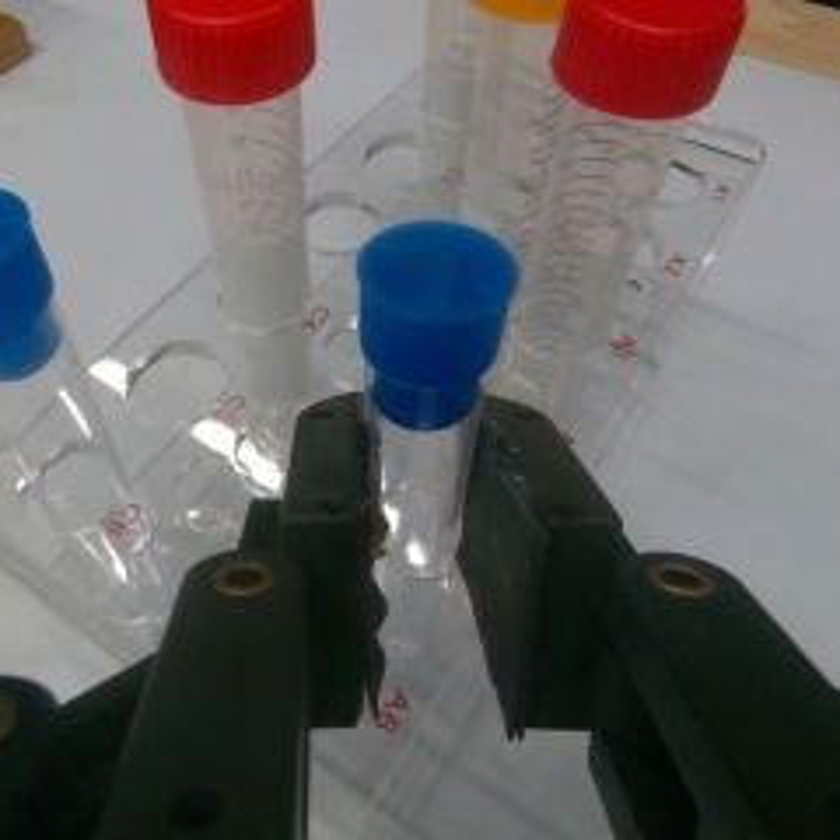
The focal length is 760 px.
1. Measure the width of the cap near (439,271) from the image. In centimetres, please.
I'd estimate 1.2 centimetres.
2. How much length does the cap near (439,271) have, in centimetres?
2.0 centimetres.
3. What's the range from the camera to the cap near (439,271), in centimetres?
It's 6.5 centimetres away.
